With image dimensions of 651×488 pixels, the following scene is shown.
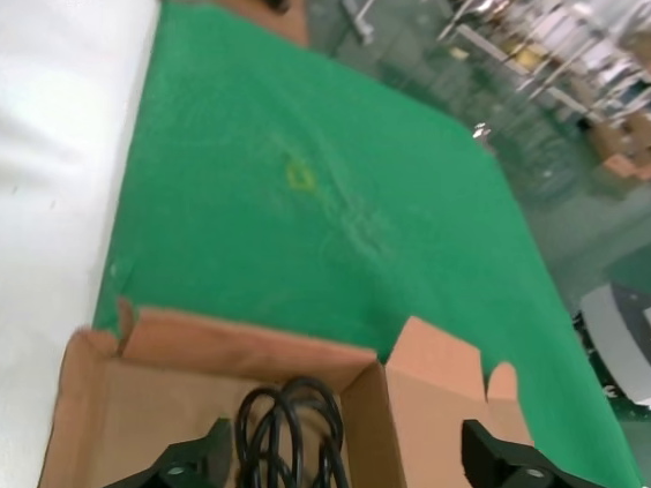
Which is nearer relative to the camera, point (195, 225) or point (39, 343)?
point (39, 343)

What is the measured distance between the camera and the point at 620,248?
3.219 metres

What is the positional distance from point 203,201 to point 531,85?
4.912 m

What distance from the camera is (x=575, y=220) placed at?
3154 mm

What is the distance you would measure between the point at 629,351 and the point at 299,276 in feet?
6.437

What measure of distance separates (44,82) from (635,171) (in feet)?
16.958

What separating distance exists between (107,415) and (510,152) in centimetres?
349.0

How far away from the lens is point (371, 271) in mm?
467

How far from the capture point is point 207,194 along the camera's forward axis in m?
0.416

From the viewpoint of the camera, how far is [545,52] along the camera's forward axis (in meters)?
4.133

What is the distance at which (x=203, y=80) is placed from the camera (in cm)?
51.8

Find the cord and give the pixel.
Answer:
(289, 435)

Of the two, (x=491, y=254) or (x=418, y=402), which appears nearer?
(x=418, y=402)

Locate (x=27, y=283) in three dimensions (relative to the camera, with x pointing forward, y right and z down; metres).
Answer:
(0.291, -0.197, 0.026)

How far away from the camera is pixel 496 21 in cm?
423.0

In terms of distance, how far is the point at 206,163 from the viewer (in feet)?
1.442

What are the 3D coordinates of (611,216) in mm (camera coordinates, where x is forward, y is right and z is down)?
(3528, 2211, -214)

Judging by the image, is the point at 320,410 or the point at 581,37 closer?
the point at 320,410
